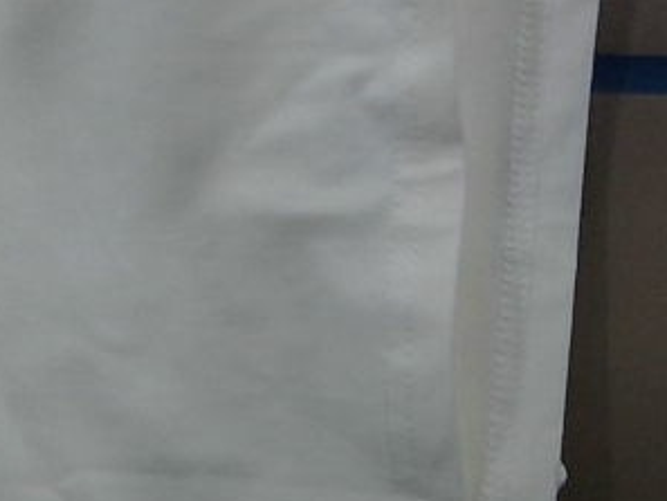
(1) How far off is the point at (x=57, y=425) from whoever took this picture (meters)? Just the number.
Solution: 0.298
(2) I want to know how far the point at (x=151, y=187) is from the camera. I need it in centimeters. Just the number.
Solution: 28.6
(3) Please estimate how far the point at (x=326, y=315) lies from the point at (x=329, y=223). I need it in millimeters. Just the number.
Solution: 24
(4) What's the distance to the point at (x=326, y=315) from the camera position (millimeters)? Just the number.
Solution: 277
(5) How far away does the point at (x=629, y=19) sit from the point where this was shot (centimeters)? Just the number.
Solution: 25.7
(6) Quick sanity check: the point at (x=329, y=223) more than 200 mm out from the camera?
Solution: yes
